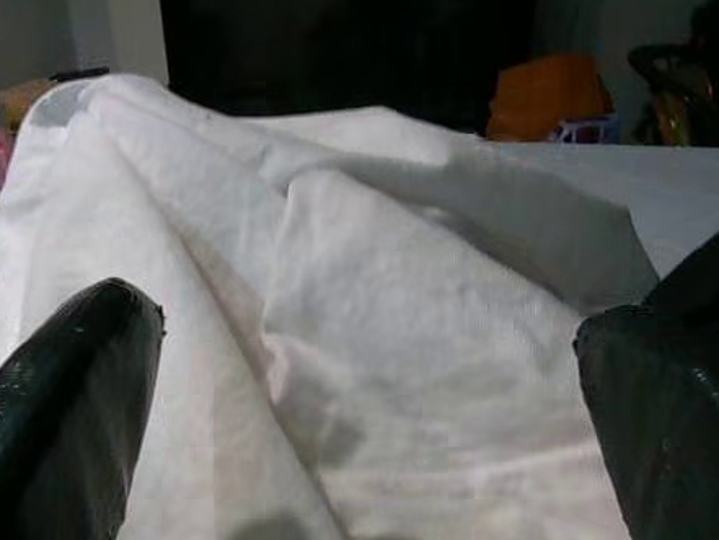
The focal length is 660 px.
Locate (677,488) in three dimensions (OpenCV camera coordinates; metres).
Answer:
(0.038, 0.026, 0.079)

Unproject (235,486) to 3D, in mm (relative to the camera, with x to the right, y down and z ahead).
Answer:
(-25, 44, 129)

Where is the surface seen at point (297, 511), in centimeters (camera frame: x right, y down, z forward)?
(-1.2, 4.7, 12.3)

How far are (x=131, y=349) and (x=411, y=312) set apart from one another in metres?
0.09

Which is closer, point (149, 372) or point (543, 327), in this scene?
point (149, 372)

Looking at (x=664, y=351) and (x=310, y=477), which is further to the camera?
(x=310, y=477)

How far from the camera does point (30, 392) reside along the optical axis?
6.5 cm

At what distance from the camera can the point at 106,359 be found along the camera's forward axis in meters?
0.08

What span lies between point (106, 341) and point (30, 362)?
1.0cm

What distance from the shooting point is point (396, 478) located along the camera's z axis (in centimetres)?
13.8

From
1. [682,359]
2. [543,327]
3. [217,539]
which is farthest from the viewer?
[543,327]

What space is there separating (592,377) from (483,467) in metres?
0.05

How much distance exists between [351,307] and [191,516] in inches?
2.57

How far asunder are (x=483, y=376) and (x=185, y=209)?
0.10m

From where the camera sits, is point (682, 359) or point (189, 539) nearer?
point (682, 359)

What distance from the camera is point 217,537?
4.74 inches

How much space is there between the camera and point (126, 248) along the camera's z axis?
179mm

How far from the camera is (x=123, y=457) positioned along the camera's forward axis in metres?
0.08

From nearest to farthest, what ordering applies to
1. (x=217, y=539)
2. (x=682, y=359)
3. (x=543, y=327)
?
1. (x=682, y=359)
2. (x=217, y=539)
3. (x=543, y=327)

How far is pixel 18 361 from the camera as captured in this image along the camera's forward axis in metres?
0.07

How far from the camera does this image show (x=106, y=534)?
77 millimetres

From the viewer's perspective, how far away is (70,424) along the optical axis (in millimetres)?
66
